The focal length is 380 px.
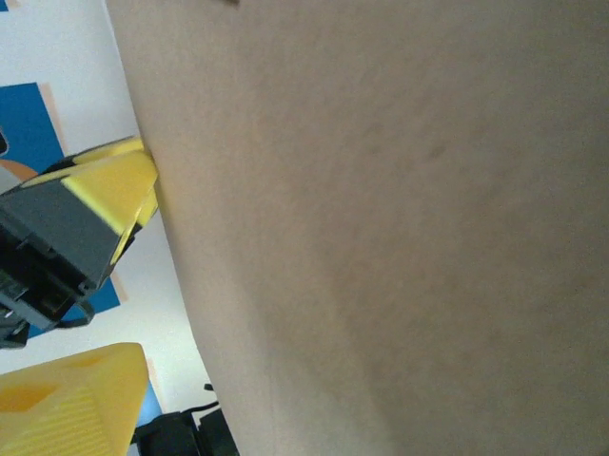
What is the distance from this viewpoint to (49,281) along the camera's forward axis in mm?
196

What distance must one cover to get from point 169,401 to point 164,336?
140mm

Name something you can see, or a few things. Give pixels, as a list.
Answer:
- cardboard [381, 228]

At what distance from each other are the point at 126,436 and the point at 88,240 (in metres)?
0.126

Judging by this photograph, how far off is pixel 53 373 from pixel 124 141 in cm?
19.3

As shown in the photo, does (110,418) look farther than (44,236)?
No

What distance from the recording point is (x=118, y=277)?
70.3 centimetres

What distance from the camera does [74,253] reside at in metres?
0.187

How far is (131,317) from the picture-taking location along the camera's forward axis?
723 mm

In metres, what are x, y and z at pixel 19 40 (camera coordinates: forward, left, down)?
(0.597, 0.455, -0.302)

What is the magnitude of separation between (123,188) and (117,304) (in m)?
0.611

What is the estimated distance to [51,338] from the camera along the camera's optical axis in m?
0.662

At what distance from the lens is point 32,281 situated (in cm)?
19.1

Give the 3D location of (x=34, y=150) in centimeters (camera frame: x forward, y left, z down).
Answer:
(62.1, 45.0, -13.0)

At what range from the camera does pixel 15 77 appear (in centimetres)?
59.9

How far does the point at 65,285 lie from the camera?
0.200m

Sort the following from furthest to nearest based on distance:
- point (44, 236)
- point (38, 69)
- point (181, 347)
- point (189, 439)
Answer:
1. point (181, 347)
2. point (38, 69)
3. point (189, 439)
4. point (44, 236)

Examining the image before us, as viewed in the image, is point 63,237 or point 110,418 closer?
point 110,418
